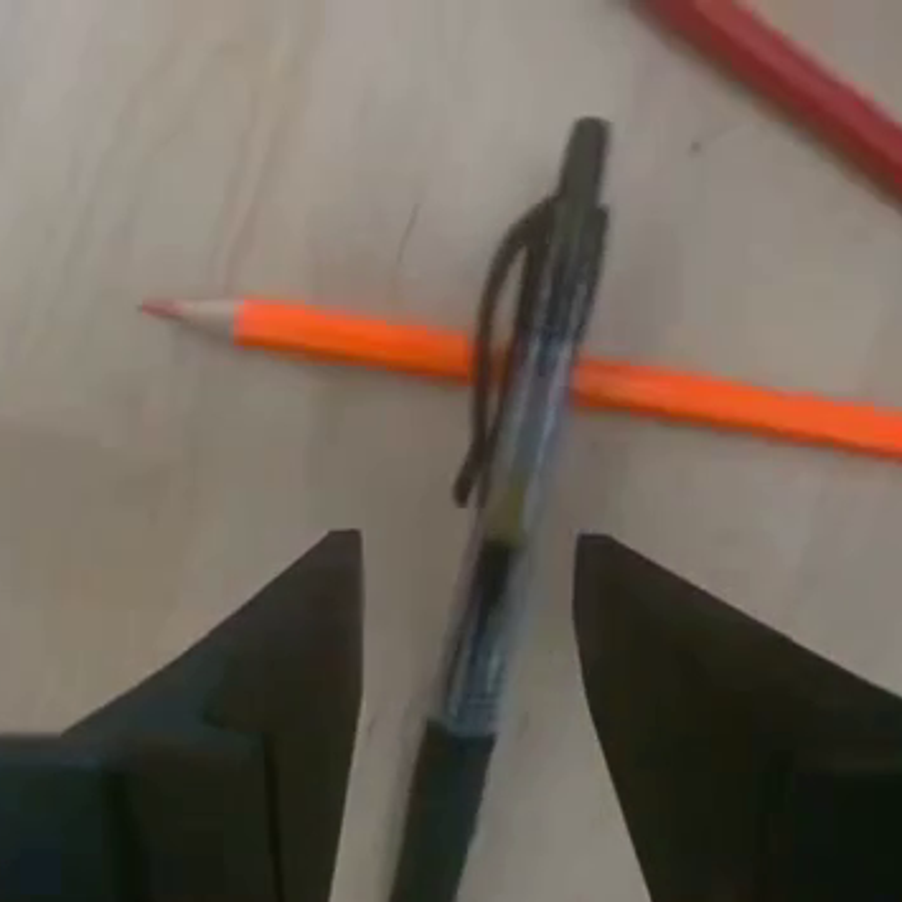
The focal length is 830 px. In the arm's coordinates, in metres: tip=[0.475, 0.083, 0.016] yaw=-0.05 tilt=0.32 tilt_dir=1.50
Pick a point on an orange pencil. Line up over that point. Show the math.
Orange pencil: at (794, 405)
Spot straight below the gripper: (453, 567)
Offset right in the image ~ 0.052 m
Offset up in the image ~ 0.025 m
Image right, in the arm's axes = (cos(yaw), sin(yaw)) = (cos(-0.05), sin(-0.05)) = (0.999, -0.050)
Image up, in the arm's axes = (-sin(yaw), cos(yaw)) = (0.050, 0.999)
Move = offset right * image right + offset up * image up = 0.052 * (0.999, -0.050) + 0.025 * (0.050, 0.999) = (0.053, 0.022) m
New position = tip + move = (0.475, 0.083) + (0.053, 0.022) = (0.528, 0.105) m
Distance to move = sqrt(0.053**2 + 0.022**2) = 0.057 m
Lined up before moving (within 0.02 m)? 0.057 >= 0.02, so no
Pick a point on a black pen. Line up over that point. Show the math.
Black pen: at (519, 405)
Spot straight below the gripper: (453, 567)
Offset right in the image ~ 0.010 m
Offset up in the image ~ 0.025 m
Image right, in the arm's axes = (cos(yaw), sin(yaw)) = (cos(-0.05), sin(-0.05)) = (0.999, -0.050)
Image up, in the arm's axes = (-sin(yaw), cos(yaw)) = (0.050, 0.999)
Move = offset right * image right + offset up * image up = 0.010 * (0.999, -0.050) + 0.025 * (0.050, 0.999) = (0.011, 0.024) m
New position = tip + move = (0.475, 0.083) + (0.011, 0.024) = (0.486, 0.107) m
Distance to move = sqrt(0.011**2 + 0.024**2) = 0.026 m
Lined up before moving (within 0.02 m)? 0.026 >= 0.02, so no
